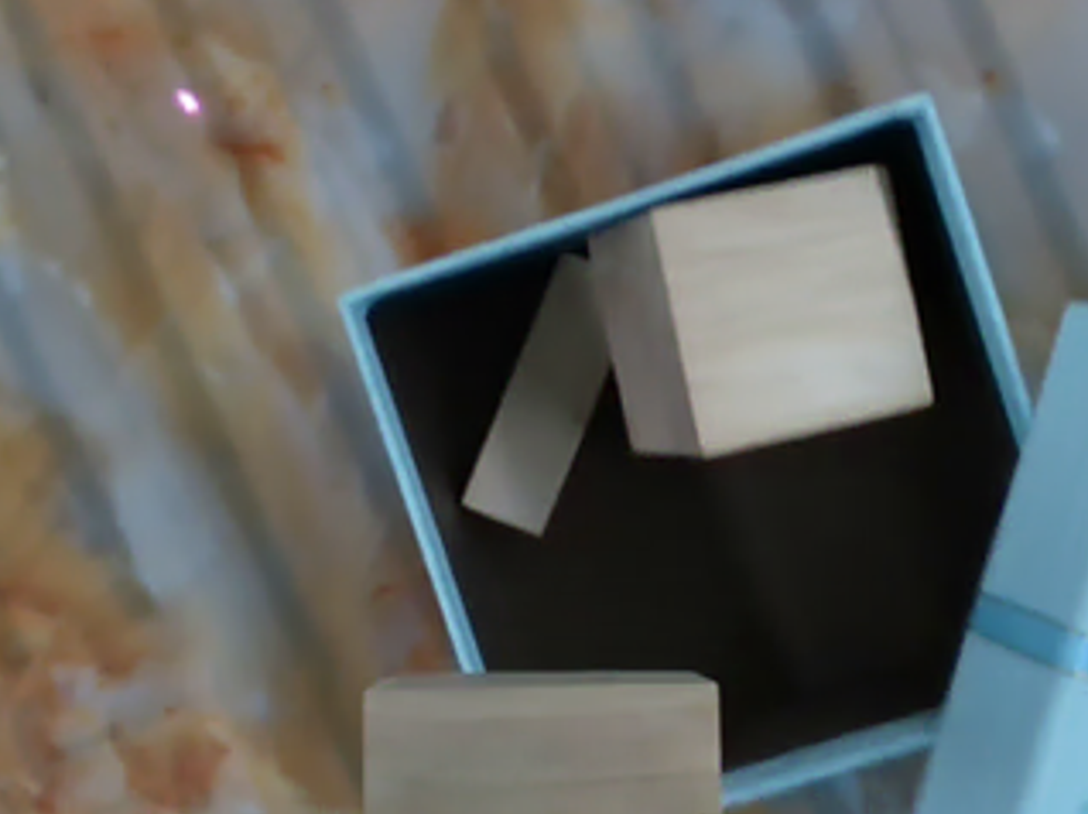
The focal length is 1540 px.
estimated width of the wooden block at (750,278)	3.1 in
